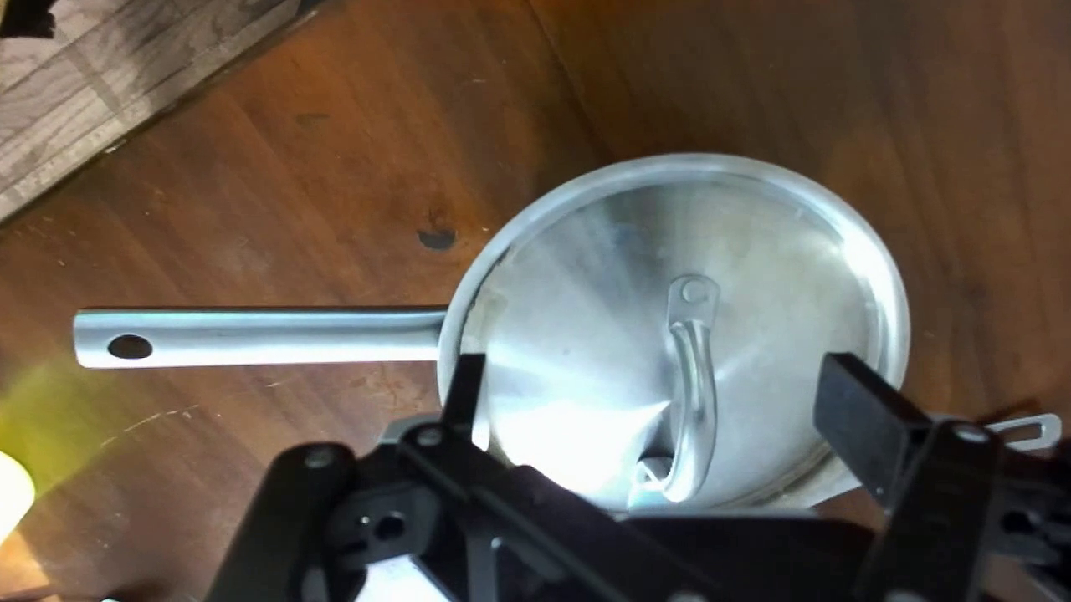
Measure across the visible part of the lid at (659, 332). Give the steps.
True span ≈ 17.7 cm
Endpoints: (461, 341), (906, 322)
Span in the image = sqrt((906 - 461)^2 + (341 - 322)^2) = 445 px
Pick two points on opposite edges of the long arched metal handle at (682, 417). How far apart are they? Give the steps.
True span ≈ 8.4 cm
Endpoints: (667, 499), (709, 278)
Span in the image = sqrt((709 - 667)^2 + (499 - 278)^2) = 225 px
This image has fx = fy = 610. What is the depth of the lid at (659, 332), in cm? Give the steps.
Distance = focal length * true span / span in the image = 610 * 17.7 / 445 = 24.3 cm
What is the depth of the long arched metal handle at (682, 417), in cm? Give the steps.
Distance = focal length * true span / span in the image = 610 * 8.4 / 225 = 22.8 cm
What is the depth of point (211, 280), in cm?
33.4
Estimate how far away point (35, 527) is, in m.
0.410
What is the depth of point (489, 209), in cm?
31.7
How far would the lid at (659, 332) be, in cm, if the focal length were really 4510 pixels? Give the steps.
Distance = focal length * true span / span in the image = 4510 * 17.7 / 445 = 179.4 cm
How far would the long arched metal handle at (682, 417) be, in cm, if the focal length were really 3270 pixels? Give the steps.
Distance = focal length * true span / span in the image = 3270 * 8.4 / 225 = 122.1 cm
